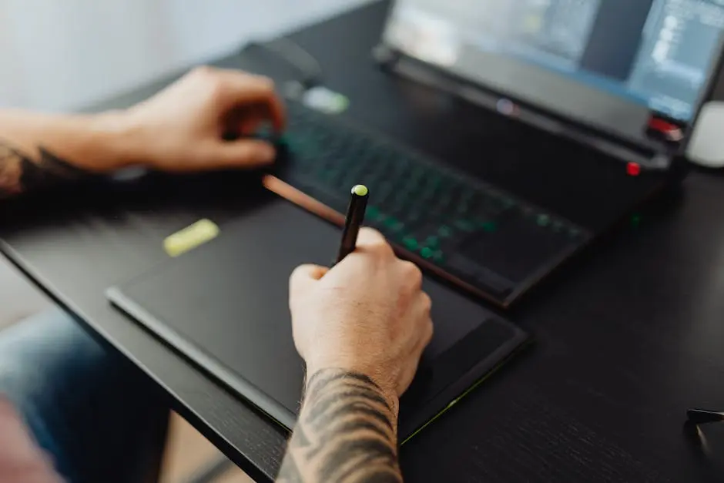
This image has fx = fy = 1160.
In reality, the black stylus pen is 1 centimetre wide.
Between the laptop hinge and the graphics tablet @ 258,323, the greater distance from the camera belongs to the laptop hinge.
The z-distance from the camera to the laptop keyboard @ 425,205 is 83 centimetres.
